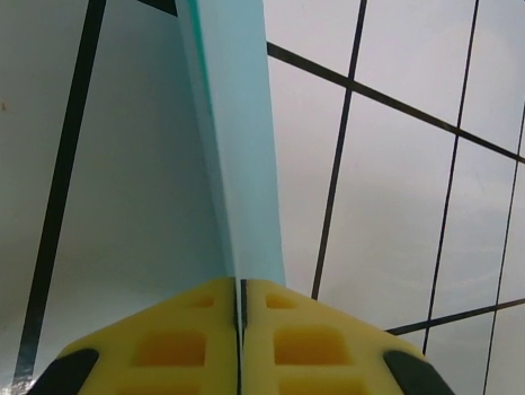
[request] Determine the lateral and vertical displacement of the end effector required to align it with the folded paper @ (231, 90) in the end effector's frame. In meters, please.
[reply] Left 0.003 meters, then up 0.027 meters
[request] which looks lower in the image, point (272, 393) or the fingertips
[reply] Point (272, 393)
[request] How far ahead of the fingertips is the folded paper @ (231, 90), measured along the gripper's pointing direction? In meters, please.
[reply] About 0.052 meters
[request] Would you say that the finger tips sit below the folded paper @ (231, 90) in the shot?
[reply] Yes
